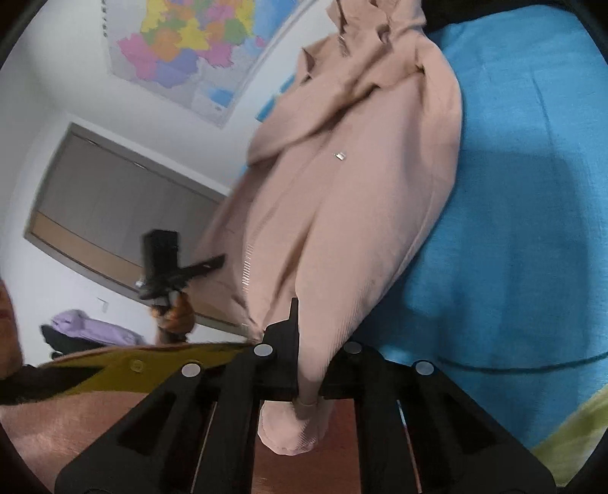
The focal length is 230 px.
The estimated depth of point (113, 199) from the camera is 1.2 metres.
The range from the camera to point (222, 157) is 1.1 metres.
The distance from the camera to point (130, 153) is 1.2 metres.
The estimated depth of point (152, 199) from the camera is 1.3 metres.
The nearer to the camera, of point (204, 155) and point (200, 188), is point (204, 155).
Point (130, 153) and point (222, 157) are 0.8 metres apart.
